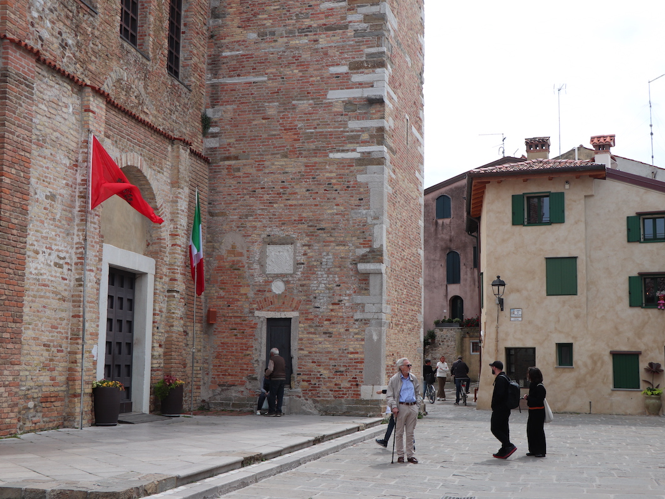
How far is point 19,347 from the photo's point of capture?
33.5 ft

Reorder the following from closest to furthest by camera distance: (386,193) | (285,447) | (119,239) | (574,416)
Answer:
(285,447) → (119,239) → (386,193) → (574,416)

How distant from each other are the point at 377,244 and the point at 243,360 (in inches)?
153

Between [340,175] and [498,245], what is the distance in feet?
25.5

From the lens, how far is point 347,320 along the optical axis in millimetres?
15449

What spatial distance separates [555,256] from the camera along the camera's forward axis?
21231 mm

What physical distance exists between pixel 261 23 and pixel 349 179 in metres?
4.30

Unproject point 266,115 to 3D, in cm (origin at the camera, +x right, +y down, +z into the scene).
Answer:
(-150, -304, 1653)

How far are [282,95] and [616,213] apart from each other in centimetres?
1072

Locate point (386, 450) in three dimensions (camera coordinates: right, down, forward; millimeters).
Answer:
(800, 3000, 10867)

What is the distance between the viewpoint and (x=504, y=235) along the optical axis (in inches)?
859

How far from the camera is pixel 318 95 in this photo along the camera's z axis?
53.4ft

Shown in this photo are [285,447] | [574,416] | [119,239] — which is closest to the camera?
[285,447]

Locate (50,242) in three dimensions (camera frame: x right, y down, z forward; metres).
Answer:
(-4.31, -0.10, 11.10)

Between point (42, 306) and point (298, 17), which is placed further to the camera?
point (298, 17)

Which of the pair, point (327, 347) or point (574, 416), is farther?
point (574, 416)

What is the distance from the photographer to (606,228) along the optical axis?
21103 millimetres

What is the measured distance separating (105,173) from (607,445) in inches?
375

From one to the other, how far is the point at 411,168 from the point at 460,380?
846 cm

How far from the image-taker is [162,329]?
48.1ft

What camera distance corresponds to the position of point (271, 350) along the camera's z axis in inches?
600

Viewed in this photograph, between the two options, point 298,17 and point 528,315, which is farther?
point 528,315

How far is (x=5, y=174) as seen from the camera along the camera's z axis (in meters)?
10.1
